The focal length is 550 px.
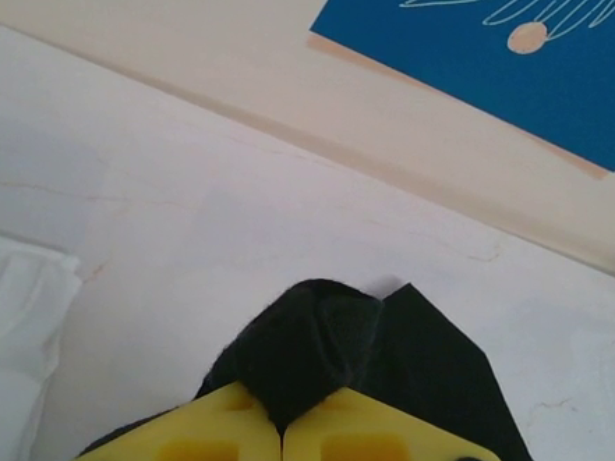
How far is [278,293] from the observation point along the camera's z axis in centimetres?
47.7

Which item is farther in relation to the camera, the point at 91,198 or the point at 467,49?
the point at 467,49

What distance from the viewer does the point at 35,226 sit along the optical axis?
396mm

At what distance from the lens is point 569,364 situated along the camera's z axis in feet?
2.05

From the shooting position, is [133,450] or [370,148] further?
[370,148]

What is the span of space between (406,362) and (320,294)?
0.42m

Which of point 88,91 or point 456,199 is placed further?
point 456,199

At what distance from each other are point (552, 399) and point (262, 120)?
0.41 meters

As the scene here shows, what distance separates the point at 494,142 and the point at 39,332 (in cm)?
50.4

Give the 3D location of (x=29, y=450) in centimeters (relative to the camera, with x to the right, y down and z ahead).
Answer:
(-15.7, 12.4, 30.6)

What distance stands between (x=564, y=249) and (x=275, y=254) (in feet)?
1.55

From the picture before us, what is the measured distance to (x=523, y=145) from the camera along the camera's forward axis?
629 mm

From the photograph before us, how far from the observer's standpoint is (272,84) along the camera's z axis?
551mm

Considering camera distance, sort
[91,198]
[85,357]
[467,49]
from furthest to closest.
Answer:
1. [467,49]
2. [91,198]
3. [85,357]

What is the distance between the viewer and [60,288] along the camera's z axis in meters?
0.34

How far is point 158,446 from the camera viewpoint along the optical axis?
70 mm

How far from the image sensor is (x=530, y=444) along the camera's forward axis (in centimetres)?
52.6

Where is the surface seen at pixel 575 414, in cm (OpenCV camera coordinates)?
(27.1, 18.6, 58.1)

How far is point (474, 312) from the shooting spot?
23.34 inches

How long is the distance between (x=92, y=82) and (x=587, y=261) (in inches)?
27.17

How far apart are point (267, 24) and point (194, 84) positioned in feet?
0.33

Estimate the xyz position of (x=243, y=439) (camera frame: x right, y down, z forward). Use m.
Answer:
(-0.008, 0.027, 0.072)

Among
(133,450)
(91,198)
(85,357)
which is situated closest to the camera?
(133,450)
